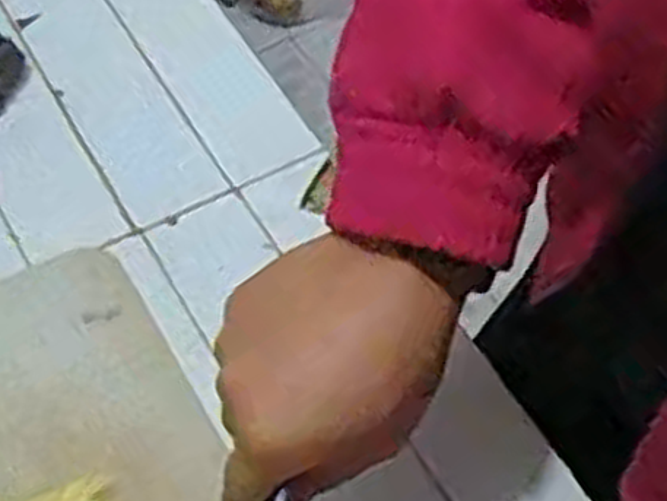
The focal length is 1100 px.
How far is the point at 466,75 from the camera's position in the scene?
1.252ft

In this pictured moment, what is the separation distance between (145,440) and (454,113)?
235 mm

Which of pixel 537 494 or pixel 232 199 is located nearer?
pixel 537 494

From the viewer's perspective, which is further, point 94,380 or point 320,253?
point 94,380

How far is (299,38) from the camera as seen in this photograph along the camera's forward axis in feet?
5.364

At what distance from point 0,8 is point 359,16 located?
343 millimetres

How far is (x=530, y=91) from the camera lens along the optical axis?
0.377 metres

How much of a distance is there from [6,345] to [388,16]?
0.873 feet

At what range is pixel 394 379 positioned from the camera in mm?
395

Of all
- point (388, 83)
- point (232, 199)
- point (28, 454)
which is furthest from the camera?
point (232, 199)

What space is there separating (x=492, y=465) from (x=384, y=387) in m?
0.166

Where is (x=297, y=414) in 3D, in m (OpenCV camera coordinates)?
(-0.013, 0.056, 0.385)

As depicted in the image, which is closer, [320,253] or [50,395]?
[320,253]

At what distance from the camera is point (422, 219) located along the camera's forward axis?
0.390 m

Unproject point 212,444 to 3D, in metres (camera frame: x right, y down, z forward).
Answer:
(-0.058, 0.092, 0.527)

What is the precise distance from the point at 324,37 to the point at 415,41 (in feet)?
4.147

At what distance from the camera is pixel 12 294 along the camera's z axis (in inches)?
21.76

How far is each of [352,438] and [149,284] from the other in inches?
8.09

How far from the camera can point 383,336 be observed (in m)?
0.391

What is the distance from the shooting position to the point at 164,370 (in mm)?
544

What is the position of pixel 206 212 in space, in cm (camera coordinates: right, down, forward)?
(-7.0, -2.1, 60.4)

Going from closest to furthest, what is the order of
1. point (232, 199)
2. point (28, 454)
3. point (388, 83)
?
point (388, 83)
point (28, 454)
point (232, 199)

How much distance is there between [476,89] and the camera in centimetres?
38.1
